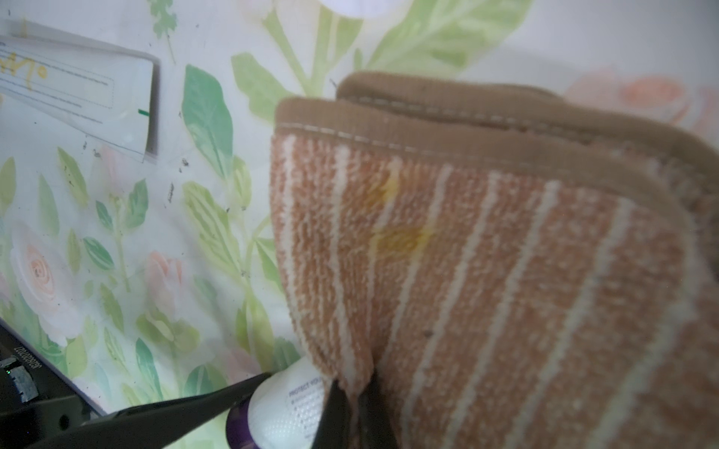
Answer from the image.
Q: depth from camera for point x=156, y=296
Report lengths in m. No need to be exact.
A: 0.17 meters
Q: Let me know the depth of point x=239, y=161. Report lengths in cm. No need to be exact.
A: 13 centimeters
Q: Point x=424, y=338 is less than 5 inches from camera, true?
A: yes
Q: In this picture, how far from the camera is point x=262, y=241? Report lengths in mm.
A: 130 millimeters
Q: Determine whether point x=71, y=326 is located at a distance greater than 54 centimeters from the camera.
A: no
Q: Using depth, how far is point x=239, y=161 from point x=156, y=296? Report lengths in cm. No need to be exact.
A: 12 centimeters
